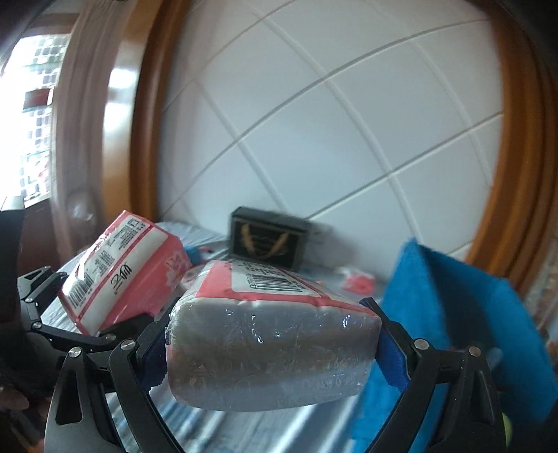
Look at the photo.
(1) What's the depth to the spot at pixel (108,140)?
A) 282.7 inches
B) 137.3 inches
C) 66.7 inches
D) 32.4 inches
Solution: D)
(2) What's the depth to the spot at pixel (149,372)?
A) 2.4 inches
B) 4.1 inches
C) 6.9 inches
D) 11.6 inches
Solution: A)
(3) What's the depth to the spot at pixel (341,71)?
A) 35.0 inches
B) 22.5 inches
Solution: B)
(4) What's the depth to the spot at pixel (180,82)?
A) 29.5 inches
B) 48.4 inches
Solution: A)
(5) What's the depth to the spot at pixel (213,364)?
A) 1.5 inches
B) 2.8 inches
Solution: B)
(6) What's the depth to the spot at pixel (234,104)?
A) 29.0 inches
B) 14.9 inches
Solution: A)
